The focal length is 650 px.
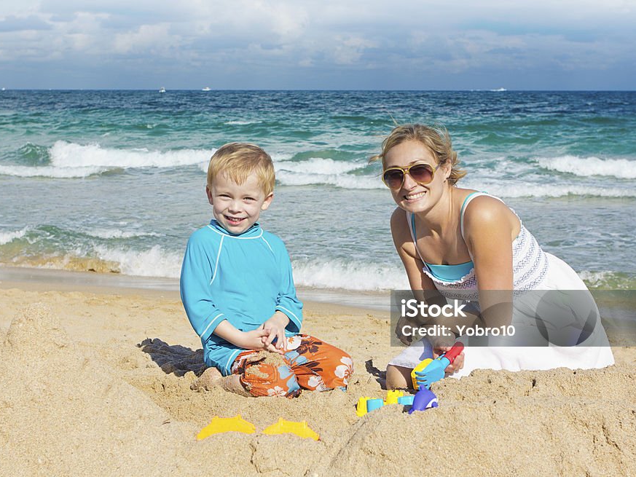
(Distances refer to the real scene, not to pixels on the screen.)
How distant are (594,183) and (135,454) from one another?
1133 centimetres

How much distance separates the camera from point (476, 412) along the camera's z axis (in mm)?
2116

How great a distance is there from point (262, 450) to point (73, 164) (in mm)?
15446

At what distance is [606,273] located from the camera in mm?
6045

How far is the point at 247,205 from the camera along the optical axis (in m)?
3.12

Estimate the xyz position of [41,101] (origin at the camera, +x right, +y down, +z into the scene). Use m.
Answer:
(-15.91, -7.87, 37.24)

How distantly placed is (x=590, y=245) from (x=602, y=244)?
14 cm

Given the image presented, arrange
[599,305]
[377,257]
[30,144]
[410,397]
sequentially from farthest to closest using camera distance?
[30,144] > [377,257] > [599,305] > [410,397]

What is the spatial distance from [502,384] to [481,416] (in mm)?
851

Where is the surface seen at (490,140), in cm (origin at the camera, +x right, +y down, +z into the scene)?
(441, -251, 1655)

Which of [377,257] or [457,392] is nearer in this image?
[457,392]

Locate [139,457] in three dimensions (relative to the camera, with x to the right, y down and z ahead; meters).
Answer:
(-0.60, 0.74, 2.19)

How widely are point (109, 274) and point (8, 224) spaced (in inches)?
92.5

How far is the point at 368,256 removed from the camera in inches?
263

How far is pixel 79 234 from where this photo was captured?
7.71 m

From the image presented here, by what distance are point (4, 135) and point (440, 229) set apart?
64.8 feet

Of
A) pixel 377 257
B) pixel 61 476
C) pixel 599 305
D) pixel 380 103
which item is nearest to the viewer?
pixel 61 476

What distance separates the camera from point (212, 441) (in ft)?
7.55

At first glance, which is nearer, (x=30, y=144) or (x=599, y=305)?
(x=599, y=305)

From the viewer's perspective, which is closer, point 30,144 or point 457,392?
point 457,392

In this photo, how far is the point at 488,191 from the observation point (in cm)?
1127

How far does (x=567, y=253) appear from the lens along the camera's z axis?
6767 mm

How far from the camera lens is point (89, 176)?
13396 mm
